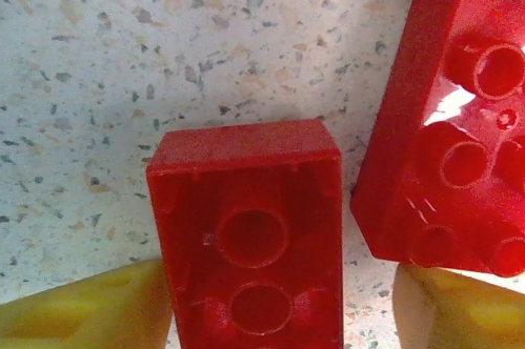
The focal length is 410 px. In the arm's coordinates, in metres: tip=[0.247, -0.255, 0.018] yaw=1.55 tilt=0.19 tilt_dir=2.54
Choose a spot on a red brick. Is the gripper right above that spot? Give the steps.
Red brick: pixel (245, 240)
Spot straight below the gripper: (282, 283)
Error right in the image ≈ -0.007 m
Error up in the image ≈ 0.022 m
Image right, in the arm's axes = (cos(yaw), sin(yaw)) = (cos(1.55), sin(1.55)) = (0.021, 1.000)
Image up, in the arm's axes = (-sin(yaw), cos(yaw)) = (-1.000, 0.021)
Move = error right × image right + error up × image up = -0.007 × (0.021, 1.000) + 0.022 × (-1.000, 0.021) = (-0.022, -0.007) m
New position = tip + move = (0.247, -0.255) + (-0.022, -0.007) = (0.225, -0.262) m
Distance to move = √((-0.022)² + (-0.007)²) = 0.023 m
Lined up (within 0.02 m)? 0.023 ≥ 0.02, so no
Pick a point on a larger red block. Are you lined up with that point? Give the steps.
Larger red block: pixel (487, 91)
Spot straight below the gripper: (282, 283)
Error right in the image ≈ 0.033 m
Error up in the image ≈ 0.047 m
Image right, in the arm's axes = (cos(yaw), sin(yaw)) = (cos(1.55), sin(1.55)) = (0.021, 1.000)
Image up, in the arm's axes = (-sin(yaw), cos(yaw)) = (-1.000, 0.021)
Move = error right × image right + error up × image up = 0.033 × (0.021, 1.000) + 0.047 × (-1.000, 0.021) = (-0.046, 0.034) m
New position = tip + move = (0.247, -0.255) + (-0.046, 0.034) = (0.201, -0.221) m
Distance to move = √((-0.046)² + 0.034²) = 0.057 m
Lined up (within 0.02 m)? 0.057 ≥ 0.02, so no
